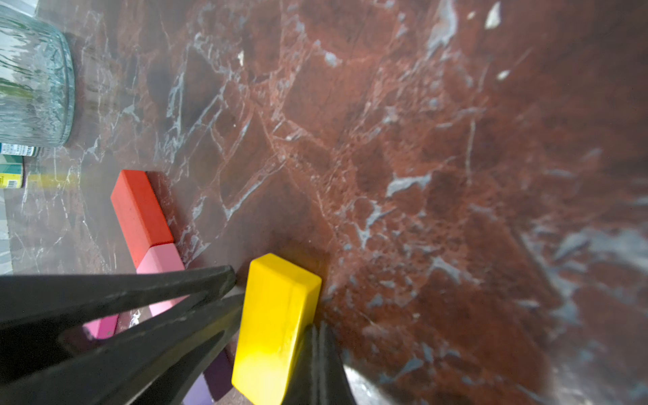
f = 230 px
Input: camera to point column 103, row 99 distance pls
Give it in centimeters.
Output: 20.2 centimeters or so.
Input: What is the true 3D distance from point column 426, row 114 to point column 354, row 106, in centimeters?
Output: Estimated: 2.6 centimeters.
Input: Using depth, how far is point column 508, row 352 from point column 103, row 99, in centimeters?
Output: 30.8 centimeters or so.
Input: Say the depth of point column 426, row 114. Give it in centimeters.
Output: 7.4 centimeters.
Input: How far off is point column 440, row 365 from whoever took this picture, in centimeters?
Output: Point column 440, row 365 sits about 7.6 centimeters away.
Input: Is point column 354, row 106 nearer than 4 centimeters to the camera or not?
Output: no
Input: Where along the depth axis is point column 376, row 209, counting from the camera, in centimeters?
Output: Maybe 8.4 centimeters.
